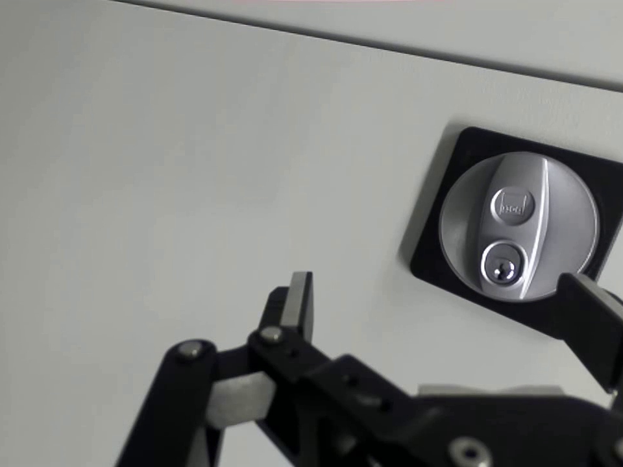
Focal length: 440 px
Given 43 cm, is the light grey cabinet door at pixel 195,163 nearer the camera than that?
yes
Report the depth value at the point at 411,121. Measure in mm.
259
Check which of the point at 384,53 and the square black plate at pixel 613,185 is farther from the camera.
point at 384,53
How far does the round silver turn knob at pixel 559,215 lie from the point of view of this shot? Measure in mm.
207
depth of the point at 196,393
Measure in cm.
9.5
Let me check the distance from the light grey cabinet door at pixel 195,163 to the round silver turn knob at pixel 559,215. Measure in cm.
25.3
